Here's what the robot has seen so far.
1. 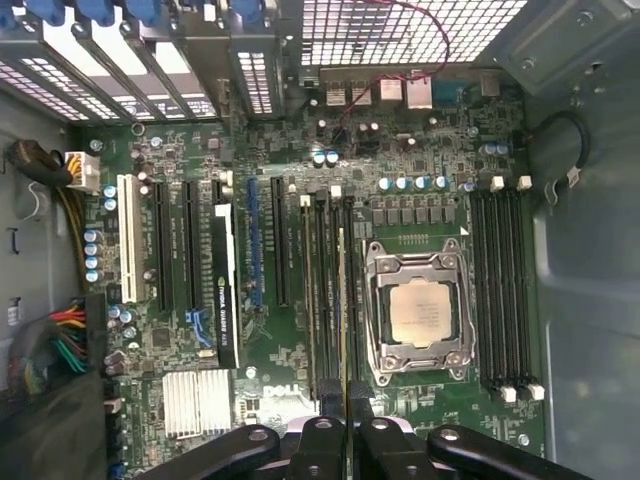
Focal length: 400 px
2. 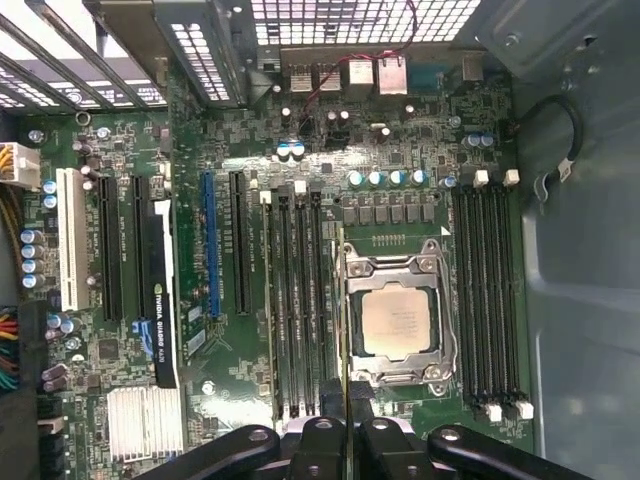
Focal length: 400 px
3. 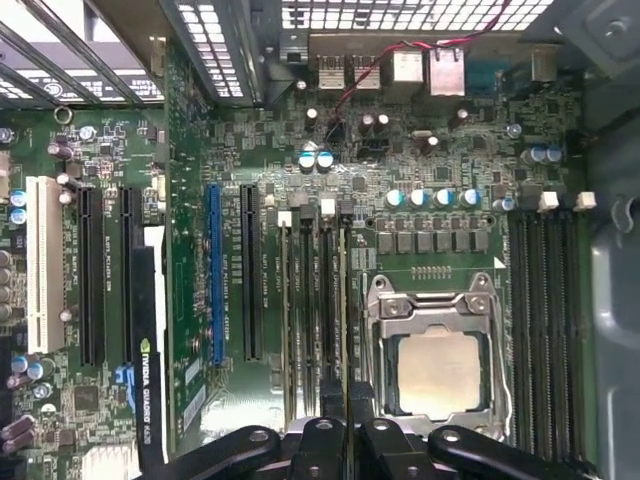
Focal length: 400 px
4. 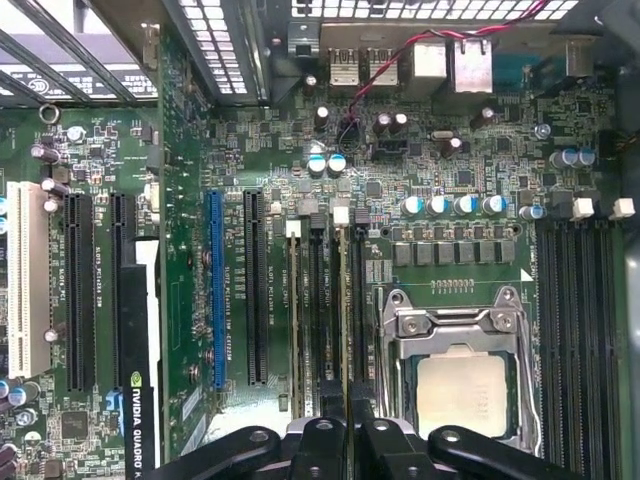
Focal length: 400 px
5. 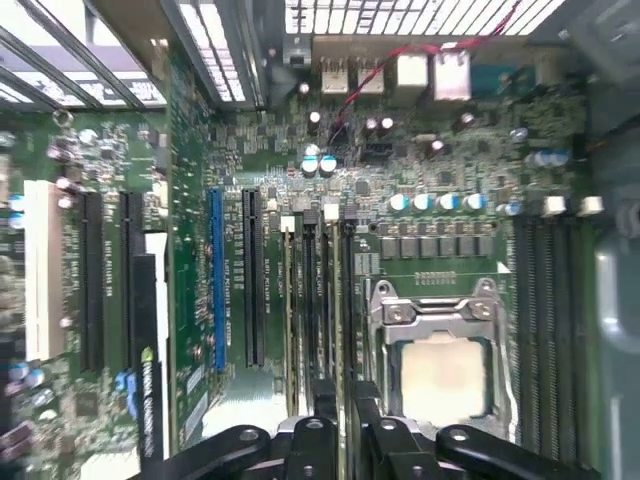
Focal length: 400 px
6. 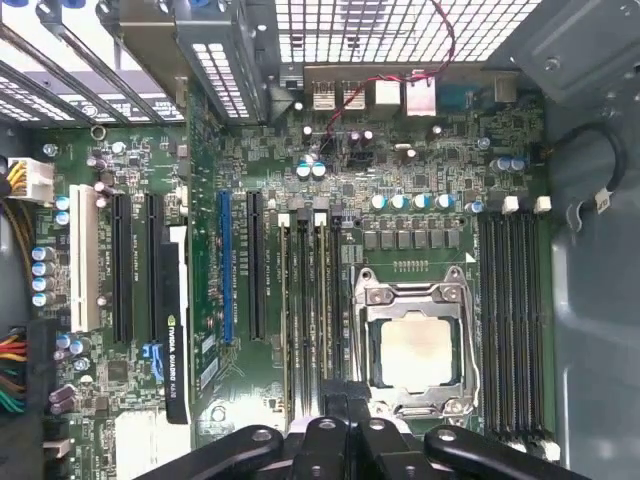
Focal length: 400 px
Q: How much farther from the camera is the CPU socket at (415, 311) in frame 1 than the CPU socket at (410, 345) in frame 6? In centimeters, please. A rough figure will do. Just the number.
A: 4
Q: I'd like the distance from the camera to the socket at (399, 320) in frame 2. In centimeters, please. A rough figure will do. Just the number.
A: 25
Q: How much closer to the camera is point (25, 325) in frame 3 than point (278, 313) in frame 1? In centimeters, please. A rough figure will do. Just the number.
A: 8
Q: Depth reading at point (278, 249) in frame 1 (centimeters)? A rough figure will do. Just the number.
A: 27
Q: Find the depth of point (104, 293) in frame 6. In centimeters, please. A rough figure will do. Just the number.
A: 24
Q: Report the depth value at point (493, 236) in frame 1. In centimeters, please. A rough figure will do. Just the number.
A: 29
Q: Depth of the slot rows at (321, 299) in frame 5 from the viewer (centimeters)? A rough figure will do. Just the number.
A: 21
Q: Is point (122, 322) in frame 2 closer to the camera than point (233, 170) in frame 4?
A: No.
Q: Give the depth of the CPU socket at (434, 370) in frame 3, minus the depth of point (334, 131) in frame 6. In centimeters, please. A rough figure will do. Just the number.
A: -4
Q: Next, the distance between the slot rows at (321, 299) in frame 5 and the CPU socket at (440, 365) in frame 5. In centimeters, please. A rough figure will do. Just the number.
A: 7
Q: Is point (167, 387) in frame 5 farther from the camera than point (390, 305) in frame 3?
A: No.
